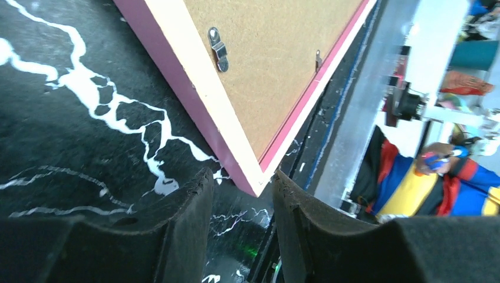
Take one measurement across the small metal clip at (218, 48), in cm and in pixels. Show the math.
Real size ≈ 2.3 cm
Opposite edges: (211, 28), (226, 71)
Size in the image = √((226 − 211)² + (71 − 28)²) = 46 px
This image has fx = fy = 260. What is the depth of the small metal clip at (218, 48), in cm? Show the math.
Depth = focal length × real size / size in the image = 260 × 2.3 / 46 = 13.0 cm
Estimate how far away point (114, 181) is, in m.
0.118
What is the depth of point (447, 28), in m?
1.959
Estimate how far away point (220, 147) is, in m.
0.158
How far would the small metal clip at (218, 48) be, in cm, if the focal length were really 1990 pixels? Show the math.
Depth = focal length × real size / size in the image = 1990 × 2.3 / 46 = 99.5 cm
